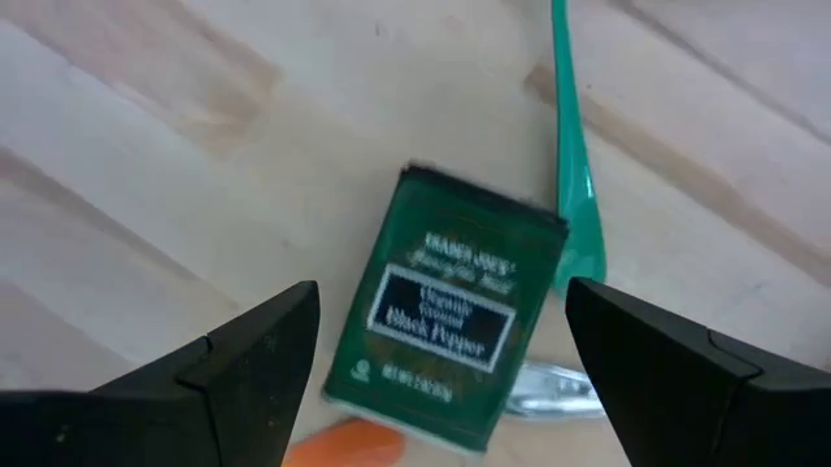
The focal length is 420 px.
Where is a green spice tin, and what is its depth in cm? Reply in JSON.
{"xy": [469, 245], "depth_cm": 13.3}
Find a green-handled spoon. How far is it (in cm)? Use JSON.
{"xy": [581, 260], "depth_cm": 15.7}
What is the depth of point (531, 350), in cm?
16.4
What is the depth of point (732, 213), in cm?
15.8
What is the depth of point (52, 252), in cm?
17.1
